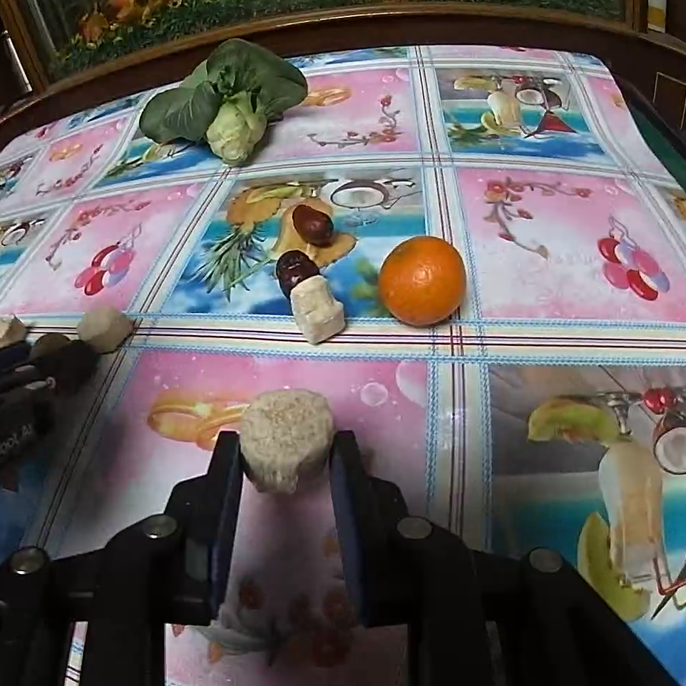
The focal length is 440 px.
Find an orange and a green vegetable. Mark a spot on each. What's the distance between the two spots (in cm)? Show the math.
Orange: at (423, 272), depth ≈ 14.9 cm
Green vegetable: at (229, 98), depth ≈ 28.1 cm
Difference across the image ≈ 17.1 cm
Depth difference = 28.1 − 14.9 = 13.2 cm
Total distance = √(difference across the image² + depth difference²) = √(17.1² + 13.2²) = 21.6 cm
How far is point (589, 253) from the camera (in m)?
0.173
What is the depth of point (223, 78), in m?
0.281
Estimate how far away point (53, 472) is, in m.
0.157
